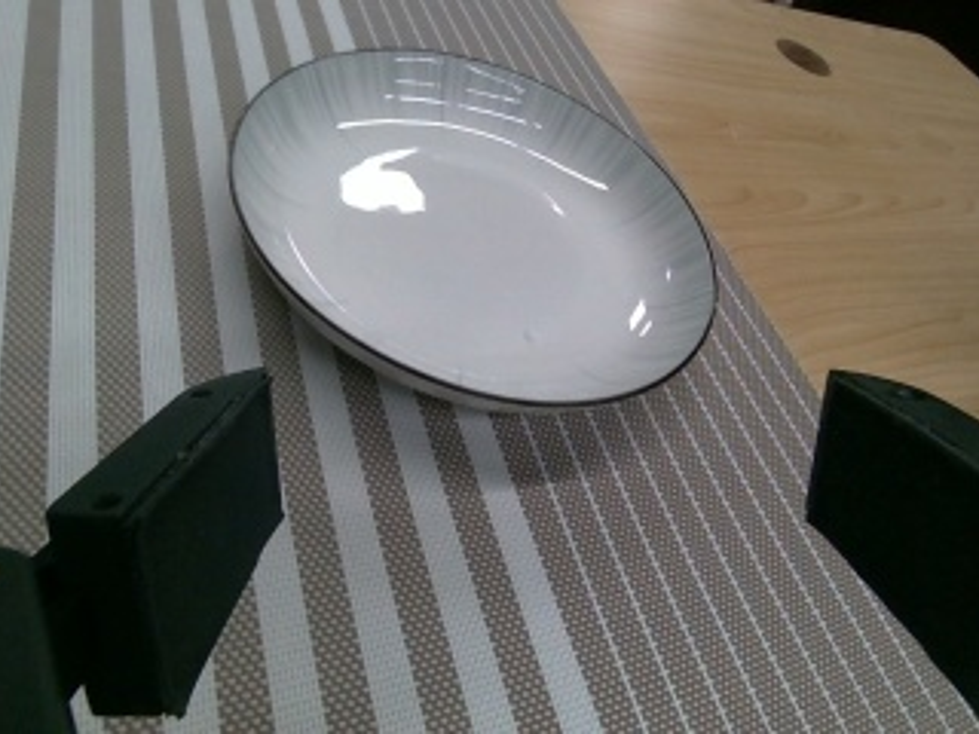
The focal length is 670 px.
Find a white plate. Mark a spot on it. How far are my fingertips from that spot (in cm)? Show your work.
Where the fingertips would meet: at (543, 411), depth: about 11.4 cm
White plate: at (478, 240), depth: about 26.1 cm
Forward = object depth - fingertip depth = 26.1 - 11.4 = 14.7 cm
Right of the fingertips: about -1.3 cm
Down from the fingertips: about -5.8 cm
Total distance = sqrt(forward^2 + right^2 + down^2) = sqrt(14.7^2 + (-1.3)^2 + (-5.8)^2) = 15.9 cm
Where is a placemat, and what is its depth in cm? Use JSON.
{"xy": [536, 573], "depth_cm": 19.2}
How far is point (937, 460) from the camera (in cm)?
7.2
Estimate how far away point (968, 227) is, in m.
0.426
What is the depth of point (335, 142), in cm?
25.8
